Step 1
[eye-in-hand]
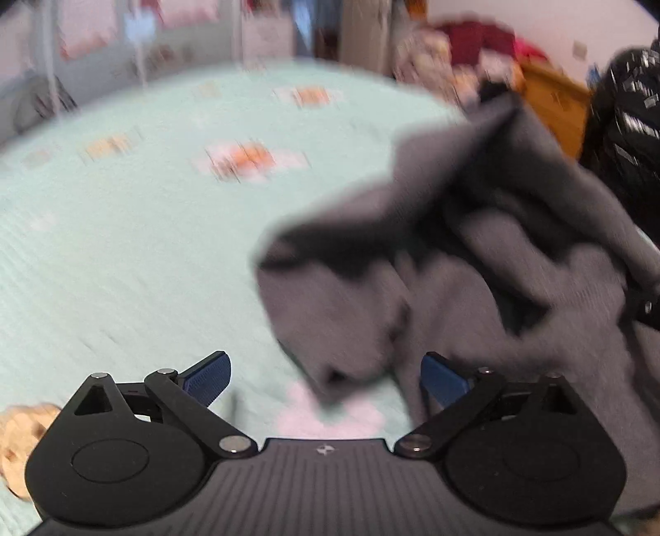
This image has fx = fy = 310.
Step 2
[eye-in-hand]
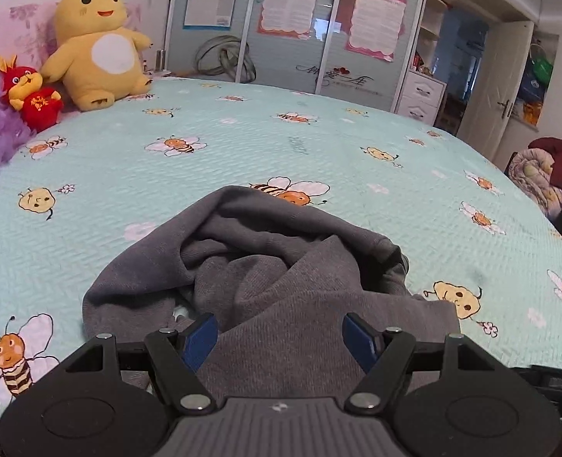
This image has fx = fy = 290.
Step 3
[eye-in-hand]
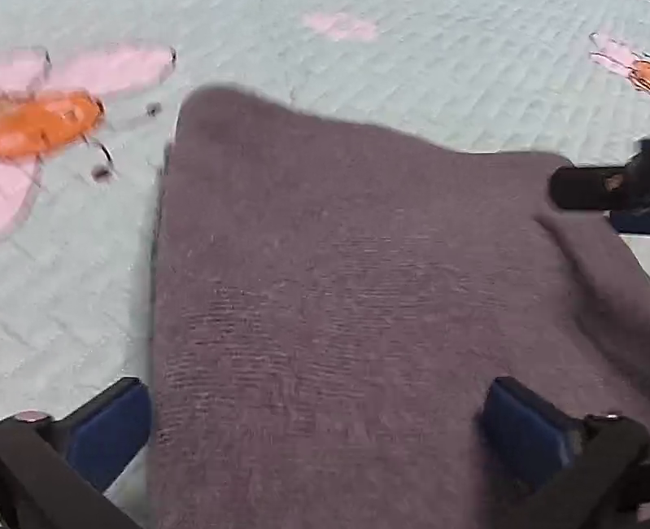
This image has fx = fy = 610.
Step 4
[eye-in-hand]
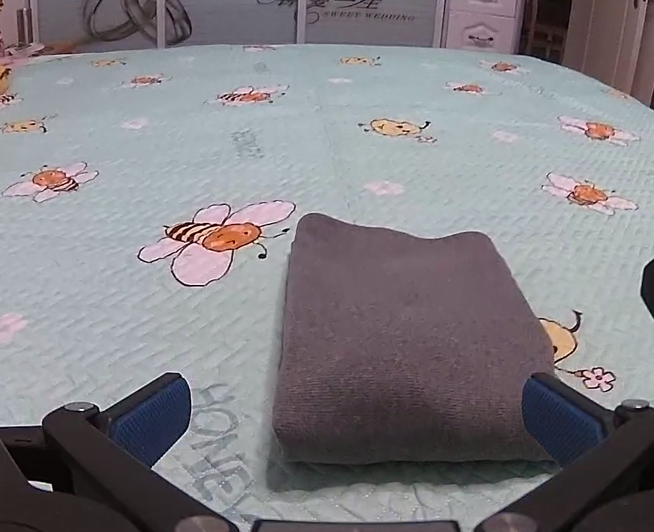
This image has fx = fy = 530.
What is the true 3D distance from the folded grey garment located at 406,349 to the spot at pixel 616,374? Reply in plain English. The real-world distance between the folded grey garment located at 406,349 and the spot at pixel 616,374 is approximately 205 mm.
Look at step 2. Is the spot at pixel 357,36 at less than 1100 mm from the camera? no
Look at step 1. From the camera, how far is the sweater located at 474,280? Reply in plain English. Relative to the camera, the sweater located at 474,280 sits at a depth of 176 mm.
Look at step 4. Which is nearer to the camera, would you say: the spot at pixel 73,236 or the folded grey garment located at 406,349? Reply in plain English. Out of the spot at pixel 73,236 and the folded grey garment located at 406,349, closest to the camera is the folded grey garment located at 406,349.
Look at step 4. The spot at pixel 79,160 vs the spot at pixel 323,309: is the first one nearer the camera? no
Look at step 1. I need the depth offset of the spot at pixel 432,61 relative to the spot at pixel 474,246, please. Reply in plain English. With the spot at pixel 474,246 set to zero depth, the spot at pixel 432,61 sits at 839 mm.
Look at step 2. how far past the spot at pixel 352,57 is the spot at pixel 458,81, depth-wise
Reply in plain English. Seen from the camera, the spot at pixel 458,81 lies further off than the spot at pixel 352,57 by about 1589 mm.
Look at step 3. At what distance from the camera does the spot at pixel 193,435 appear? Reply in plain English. The depth of the spot at pixel 193,435 is 134 mm.
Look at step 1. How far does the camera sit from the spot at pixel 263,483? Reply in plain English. In camera coordinates, the spot at pixel 263,483 has a depth of 48 mm.
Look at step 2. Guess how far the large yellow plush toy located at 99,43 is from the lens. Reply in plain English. The camera depth at the large yellow plush toy located at 99,43 is 795 mm.
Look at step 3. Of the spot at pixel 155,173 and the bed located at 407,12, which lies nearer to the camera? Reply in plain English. Measured from the camera, the closer of the spot at pixel 155,173 and the bed located at 407,12 is the spot at pixel 155,173.
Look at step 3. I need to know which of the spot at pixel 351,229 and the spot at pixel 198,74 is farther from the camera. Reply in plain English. Between the spot at pixel 198,74 and the spot at pixel 351,229, the one that lies farther from the camera is the spot at pixel 198,74.
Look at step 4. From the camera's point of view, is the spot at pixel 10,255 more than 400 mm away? yes
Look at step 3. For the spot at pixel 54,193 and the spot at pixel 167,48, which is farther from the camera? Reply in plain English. Seen from the camera, of the spot at pixel 54,193 and the spot at pixel 167,48 the further one is the spot at pixel 167,48.
